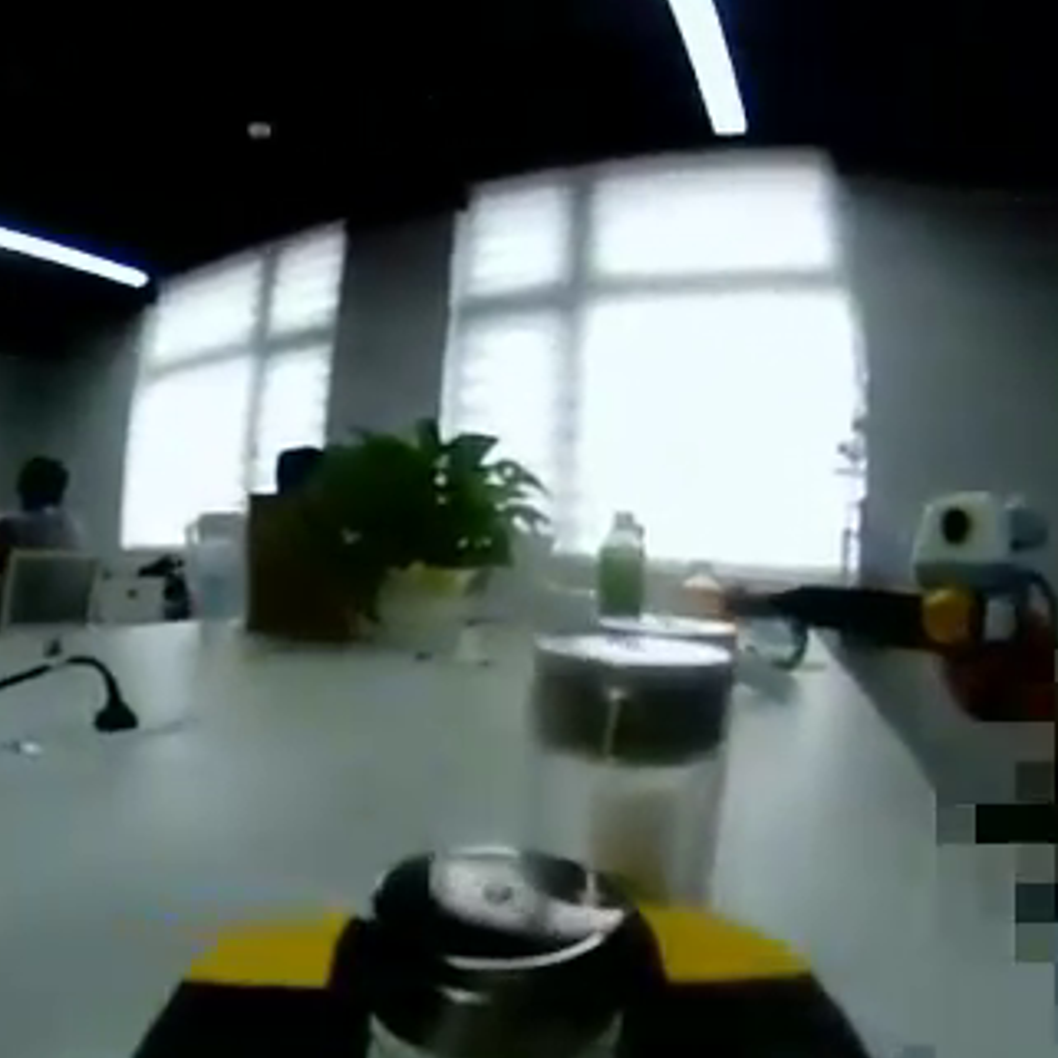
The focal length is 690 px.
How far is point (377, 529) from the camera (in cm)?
107.6
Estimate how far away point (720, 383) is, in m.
2.471
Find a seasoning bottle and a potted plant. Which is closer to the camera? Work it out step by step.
Seasoning bottle: pixel (624, 565), depth: about 87.9 cm
Potted plant: pixel (420, 509), depth: about 106.7 cm
Compare the depths: 87.9 < 106.7
Answer: seasoning bottle
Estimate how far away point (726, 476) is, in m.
2.488
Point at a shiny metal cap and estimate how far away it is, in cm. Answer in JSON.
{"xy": [499, 944], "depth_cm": 10.2}
